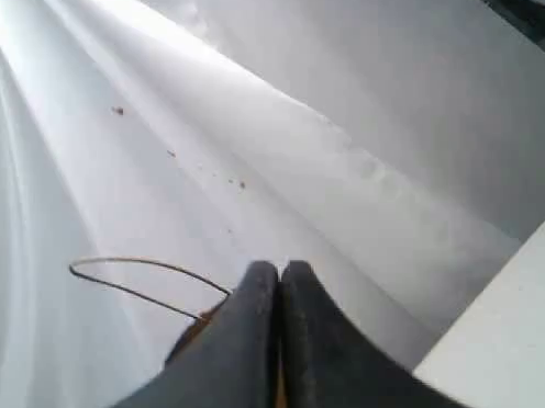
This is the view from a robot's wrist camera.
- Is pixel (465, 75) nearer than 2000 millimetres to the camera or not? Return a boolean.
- True
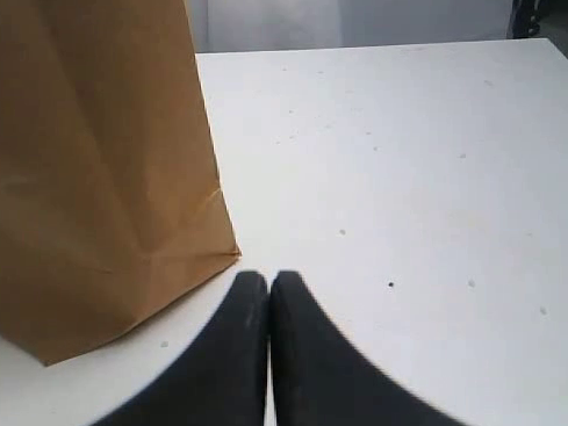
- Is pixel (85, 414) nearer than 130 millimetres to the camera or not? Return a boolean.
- False
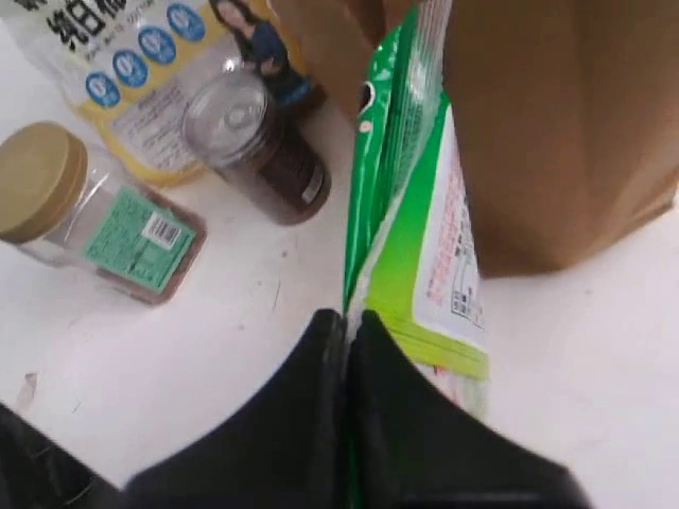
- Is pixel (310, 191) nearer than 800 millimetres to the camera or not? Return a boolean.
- True
